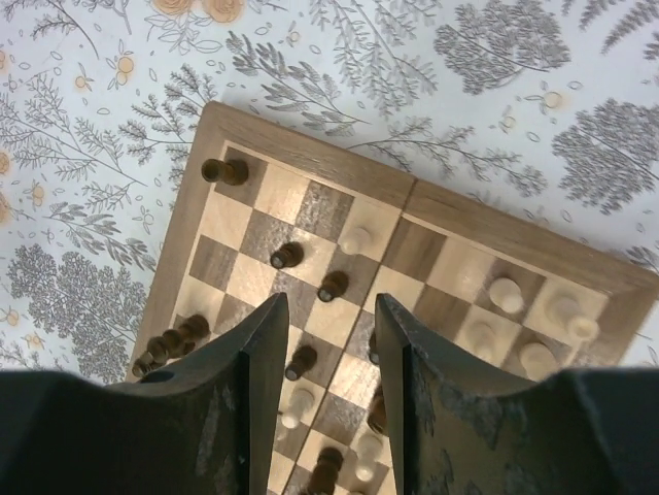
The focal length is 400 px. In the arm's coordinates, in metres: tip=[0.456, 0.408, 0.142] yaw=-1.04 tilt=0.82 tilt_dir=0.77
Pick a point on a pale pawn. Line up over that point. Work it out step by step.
Pale pawn: at (301, 401)
Going straight down, the gripper lands at: (371, 270)
Error right in the picture ≈ -0.045 m
Error up in the picture ≈ -0.085 m
Picture right, in the arm's axes = (cos(yaw), sin(yaw)) = (cos(-1.04), sin(-1.04)) = (0.506, -0.862)
Picture up, in the arm's axes = (-sin(yaw), cos(yaw)) = (0.862, 0.506)
Move = error right × picture right + error up × picture up = -0.045 × (0.506, -0.862) + (-0.085) × (0.862, 0.506) = (-0.096, -0.004) m
New position = tip + move = (0.456, 0.408) + (-0.096, -0.004) = (0.360, 0.404) m
Length of the move = √((-0.096)² + (-0.004)²) = 0.096 m
Lined up already (within 0.02 m)? 0.096 ≥ 0.02, so no
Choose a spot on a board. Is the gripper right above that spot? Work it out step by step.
Board: at (436, 253)
Going straight down, the gripper lands at: (371, 270)
Error right in the picture ≈ 0.038 m
Error up in the picture ≈ 0.011 m
Picture right, in the arm's axes = (cos(yaw), sin(yaw)) = (cos(-1.04), sin(-1.04)) = (0.506, -0.862)
Picture up, in the arm's axes = (-sin(yaw), cos(yaw)) = (0.862, 0.506)
Move = error right × picture right + error up × picture up = 0.038 × (0.506, -0.862) + 0.011 × (0.862, 0.506) = (0.029, -0.027) m
New position = tip + move = (0.456, 0.408) + (0.029, -0.027) = (0.485, 0.381) m
Length of the move = √(0.029² + (-0.027)²) = 0.040 m
Lined up (within 0.02 m)? 0.040 ≥ 0.02, so no
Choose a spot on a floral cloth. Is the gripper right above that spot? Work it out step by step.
Floral cloth: at (518, 103)
Going straight down, the gripper lands at: (371, 270)
Error right in the picture ≈ 0.085 m
Error up in the picture ≈ 0.099 m
Picture right, in the arm's axes = (cos(yaw), sin(yaw)) = (cos(-1.04), sin(-1.04)) = (0.506, -0.862)
Picture up, in the arm's axes = (-sin(yaw), cos(yaw)) = (0.862, 0.506)
Move = error right × picture right + error up × picture up = 0.085 × (0.506, -0.862) + 0.099 × (0.862, 0.506) = (0.128, -0.023) m
New position = tip + move = (0.456, 0.408) + (0.128, -0.023) = (0.584, 0.385) m
Length of the move = √(0.128² + (-0.023)²) = 0.130 m
Lined up (within 0.02 m)? 0.130 ≥ 0.02, so no
